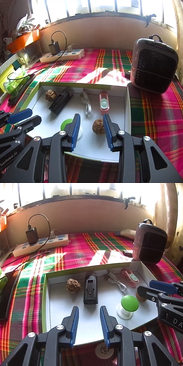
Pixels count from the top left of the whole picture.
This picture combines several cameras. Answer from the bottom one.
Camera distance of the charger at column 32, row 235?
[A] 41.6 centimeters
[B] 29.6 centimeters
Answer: [B] 29.6 centimeters
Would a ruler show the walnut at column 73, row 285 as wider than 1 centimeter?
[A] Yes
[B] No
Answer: [A] Yes
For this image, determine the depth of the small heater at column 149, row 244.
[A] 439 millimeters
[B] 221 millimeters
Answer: [B] 221 millimeters
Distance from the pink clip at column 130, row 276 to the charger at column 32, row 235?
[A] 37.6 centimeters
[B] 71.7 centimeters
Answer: [A] 37.6 centimeters
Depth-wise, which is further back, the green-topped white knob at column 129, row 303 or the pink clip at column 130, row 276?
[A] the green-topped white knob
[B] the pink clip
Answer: [B] the pink clip
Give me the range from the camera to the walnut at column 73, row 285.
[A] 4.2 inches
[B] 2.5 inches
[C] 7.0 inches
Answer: [C] 7.0 inches
